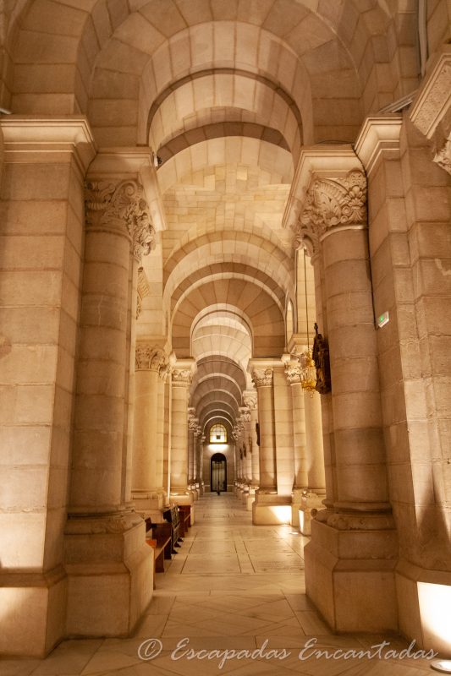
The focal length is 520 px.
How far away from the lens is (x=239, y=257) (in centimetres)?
1525

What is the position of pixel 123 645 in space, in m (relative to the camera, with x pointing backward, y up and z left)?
(-4.64, -2.76, 0.91)

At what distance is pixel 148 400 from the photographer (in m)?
12.3

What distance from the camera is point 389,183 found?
5.43 metres

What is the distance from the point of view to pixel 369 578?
4953mm

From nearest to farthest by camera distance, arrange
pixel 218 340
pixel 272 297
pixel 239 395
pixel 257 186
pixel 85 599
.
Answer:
pixel 85 599 → pixel 257 186 → pixel 272 297 → pixel 218 340 → pixel 239 395

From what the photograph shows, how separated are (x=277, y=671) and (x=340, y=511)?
181 cm

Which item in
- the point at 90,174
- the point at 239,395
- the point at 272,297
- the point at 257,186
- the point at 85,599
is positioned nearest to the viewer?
the point at 85,599

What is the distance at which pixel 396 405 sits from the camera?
5.07 metres

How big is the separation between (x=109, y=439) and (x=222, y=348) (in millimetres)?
21018

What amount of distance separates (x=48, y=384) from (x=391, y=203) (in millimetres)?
3882

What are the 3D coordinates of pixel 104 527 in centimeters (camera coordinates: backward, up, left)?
(-515, -189, 120)

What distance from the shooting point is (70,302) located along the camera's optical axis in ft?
17.7

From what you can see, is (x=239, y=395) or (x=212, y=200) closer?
(x=212, y=200)

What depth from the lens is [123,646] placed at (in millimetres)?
4617

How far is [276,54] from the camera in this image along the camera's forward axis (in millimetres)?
6922

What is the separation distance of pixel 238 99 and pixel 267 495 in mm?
11087

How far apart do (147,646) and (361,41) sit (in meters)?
6.85

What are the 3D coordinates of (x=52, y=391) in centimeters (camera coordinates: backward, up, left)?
(-479, -50, 160)

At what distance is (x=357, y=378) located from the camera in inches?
220

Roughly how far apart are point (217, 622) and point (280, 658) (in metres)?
1.16

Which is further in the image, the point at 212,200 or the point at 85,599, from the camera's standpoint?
the point at 212,200
